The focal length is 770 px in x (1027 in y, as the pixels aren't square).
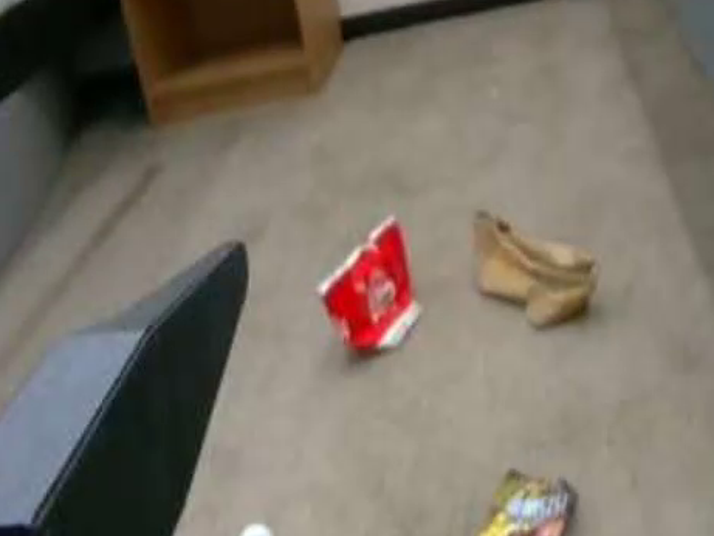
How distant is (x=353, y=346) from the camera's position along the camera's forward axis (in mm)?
919

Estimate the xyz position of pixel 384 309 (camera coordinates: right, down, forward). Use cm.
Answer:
(3.7, 3.6, 95.0)

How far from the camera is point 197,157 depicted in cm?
161.4

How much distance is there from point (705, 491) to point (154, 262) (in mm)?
910

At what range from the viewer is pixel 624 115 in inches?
49.07

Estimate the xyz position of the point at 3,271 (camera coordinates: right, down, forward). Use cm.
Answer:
(-58.1, -0.2, 140.5)

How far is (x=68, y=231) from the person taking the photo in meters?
1.48

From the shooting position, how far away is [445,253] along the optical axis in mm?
1073

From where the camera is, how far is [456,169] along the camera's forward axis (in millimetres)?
1262

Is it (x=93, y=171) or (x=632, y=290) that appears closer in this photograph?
(x=632, y=290)

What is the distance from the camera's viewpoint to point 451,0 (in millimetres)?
1929

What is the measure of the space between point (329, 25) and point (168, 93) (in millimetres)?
389

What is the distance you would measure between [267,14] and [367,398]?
1.27 metres

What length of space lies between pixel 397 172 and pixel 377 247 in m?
0.36

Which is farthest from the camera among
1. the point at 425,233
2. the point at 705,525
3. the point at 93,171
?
the point at 93,171

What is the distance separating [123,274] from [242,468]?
51.3 centimetres

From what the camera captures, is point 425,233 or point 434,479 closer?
point 434,479

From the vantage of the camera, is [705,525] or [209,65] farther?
[209,65]

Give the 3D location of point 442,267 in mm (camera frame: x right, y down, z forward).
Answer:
(118, -1, 1046)

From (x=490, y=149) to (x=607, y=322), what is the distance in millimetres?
485

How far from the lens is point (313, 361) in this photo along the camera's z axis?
3.158 feet

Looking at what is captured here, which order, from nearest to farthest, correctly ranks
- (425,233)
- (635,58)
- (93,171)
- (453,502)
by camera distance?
(453,502) < (425,233) < (635,58) < (93,171)

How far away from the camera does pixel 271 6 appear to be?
6.466ft
